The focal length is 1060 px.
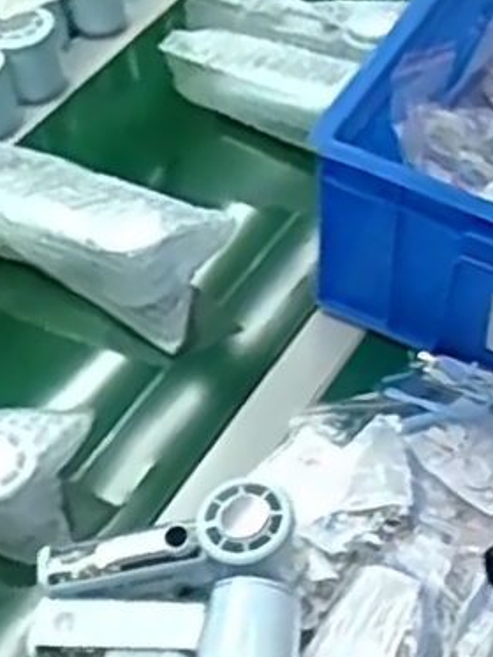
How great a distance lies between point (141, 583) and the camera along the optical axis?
640 mm

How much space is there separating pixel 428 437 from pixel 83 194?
316 millimetres

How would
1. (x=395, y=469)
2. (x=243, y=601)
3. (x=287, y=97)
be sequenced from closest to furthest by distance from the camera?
(x=243, y=601) → (x=395, y=469) → (x=287, y=97)

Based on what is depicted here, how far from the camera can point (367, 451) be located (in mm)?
693

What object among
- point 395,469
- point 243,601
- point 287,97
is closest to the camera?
point 243,601

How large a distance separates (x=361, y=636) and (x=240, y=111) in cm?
47.7

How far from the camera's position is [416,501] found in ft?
2.181

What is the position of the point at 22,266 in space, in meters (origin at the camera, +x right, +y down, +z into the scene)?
(-0.168, -0.045, 0.839)

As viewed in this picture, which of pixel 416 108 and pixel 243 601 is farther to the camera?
pixel 416 108

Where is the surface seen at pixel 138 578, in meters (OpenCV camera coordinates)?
(-0.064, 0.150, 0.637)

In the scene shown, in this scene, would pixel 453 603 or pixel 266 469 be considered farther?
pixel 266 469

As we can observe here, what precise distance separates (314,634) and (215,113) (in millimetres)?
489

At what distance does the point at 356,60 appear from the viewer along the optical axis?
88.2cm

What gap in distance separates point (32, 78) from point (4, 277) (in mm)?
180

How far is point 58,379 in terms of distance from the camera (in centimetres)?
105.7

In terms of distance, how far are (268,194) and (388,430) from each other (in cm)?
35.8

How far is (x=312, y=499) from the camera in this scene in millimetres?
677

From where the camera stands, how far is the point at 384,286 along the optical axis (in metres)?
0.743

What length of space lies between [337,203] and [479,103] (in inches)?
7.88

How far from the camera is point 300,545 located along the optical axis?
0.665m

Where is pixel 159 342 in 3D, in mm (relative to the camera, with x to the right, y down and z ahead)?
(-61, 11, 776)

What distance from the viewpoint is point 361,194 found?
0.679 meters
